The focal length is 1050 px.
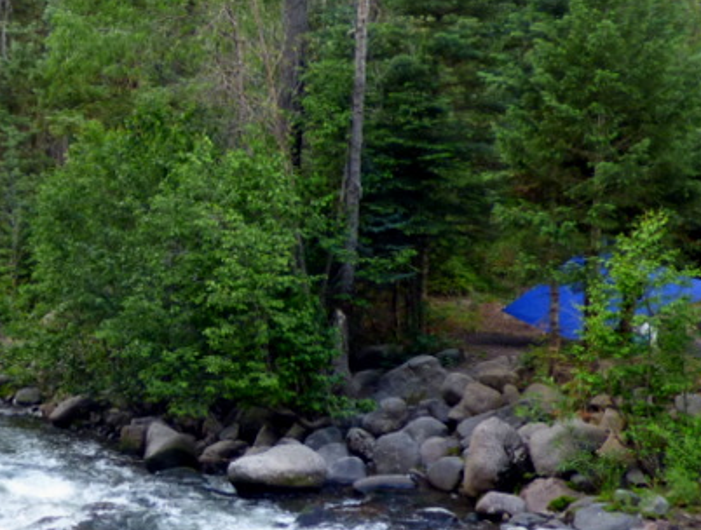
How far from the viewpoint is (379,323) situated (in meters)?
19.8

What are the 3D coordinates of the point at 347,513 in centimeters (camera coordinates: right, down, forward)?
(-5, 295, 1286)

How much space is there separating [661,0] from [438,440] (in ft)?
24.7

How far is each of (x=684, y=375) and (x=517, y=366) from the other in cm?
412

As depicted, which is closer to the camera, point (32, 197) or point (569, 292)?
point (569, 292)

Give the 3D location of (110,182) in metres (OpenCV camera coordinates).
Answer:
(-4.12, -1.42, 17.76)

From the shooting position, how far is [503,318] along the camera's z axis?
74.6 feet

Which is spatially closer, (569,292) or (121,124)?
(569,292)

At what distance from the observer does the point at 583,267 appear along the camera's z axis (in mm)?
15657

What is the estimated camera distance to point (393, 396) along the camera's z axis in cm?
1661

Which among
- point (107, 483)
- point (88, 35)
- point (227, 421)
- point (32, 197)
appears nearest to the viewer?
point (107, 483)

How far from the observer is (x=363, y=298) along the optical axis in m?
18.5

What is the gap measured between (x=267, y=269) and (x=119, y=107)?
9.86 meters

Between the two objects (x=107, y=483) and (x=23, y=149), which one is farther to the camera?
(x=23, y=149)

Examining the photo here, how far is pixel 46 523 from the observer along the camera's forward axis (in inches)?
461

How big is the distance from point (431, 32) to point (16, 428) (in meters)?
10.1

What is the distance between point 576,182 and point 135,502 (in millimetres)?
8052

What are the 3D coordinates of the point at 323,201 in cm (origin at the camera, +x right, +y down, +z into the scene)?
(-43, -99, 1634)

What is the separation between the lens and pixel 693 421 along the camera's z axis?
43.4ft

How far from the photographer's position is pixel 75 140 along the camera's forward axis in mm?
21720

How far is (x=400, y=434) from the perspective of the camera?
14.9 m

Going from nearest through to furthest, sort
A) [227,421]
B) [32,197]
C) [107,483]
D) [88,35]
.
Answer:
1. [107,483]
2. [227,421]
3. [88,35]
4. [32,197]

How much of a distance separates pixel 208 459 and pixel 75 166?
6.30 m
